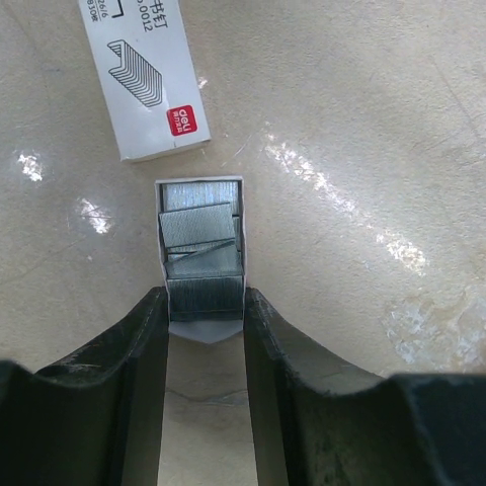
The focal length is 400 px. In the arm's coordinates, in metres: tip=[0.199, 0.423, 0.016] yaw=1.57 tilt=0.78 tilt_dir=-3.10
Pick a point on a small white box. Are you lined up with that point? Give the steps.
Small white box: at (136, 35)
Where the gripper would land if lowered vertically: (206, 297)
Gap right in the image ≈ -0.021 m
Gap up in the image ≈ 0.086 m
Image right, in the arm's axes = (cos(yaw), sin(yaw)) = (cos(1.57), sin(1.57)) = (0.001, 1.000)
Image up, in the arm's axes = (-sin(yaw), cos(yaw)) = (-1.000, 0.001)
Move = gap right × image right + gap up × image up = -0.021 × (0.001, 1.000) + 0.086 × (-1.000, 0.001) = (-0.086, -0.021) m
Goal = tip + move = (0.199, 0.423) + (-0.086, -0.021) = (0.113, 0.402) m
Distance to move = √((-0.086)² + (-0.021)²) = 0.089 m
Lined up (within 0.02 m)? 0.089 ≥ 0.02, so no
